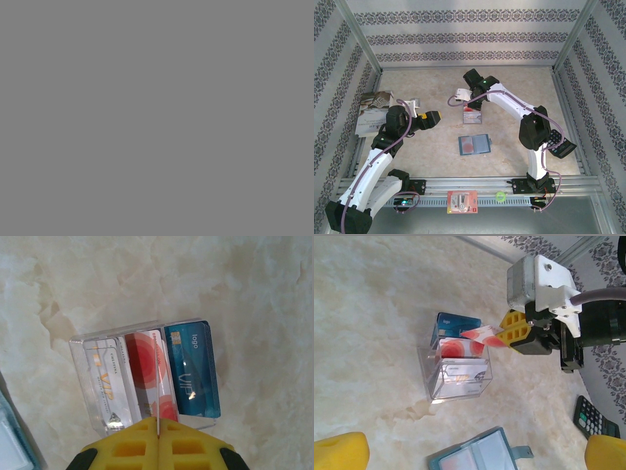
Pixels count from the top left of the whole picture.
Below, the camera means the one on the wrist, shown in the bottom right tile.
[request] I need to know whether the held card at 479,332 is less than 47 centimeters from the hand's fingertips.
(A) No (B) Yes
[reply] (B)
